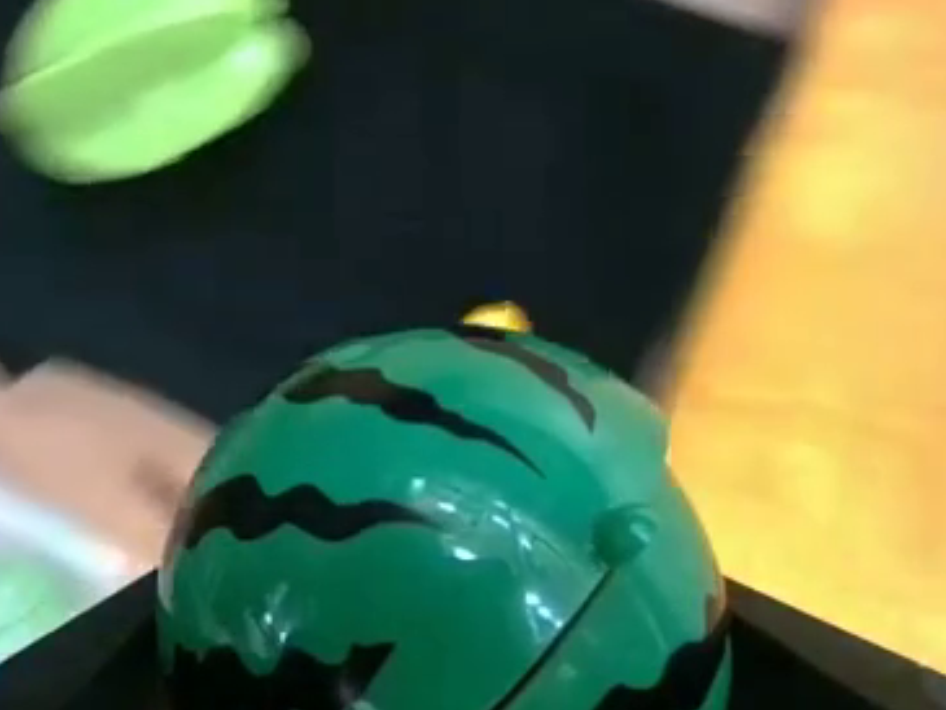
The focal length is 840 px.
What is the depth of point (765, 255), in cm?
17.6
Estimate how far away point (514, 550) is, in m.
0.066
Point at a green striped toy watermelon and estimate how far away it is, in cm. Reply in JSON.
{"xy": [447, 654], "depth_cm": 6.5}
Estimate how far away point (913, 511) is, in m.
0.180
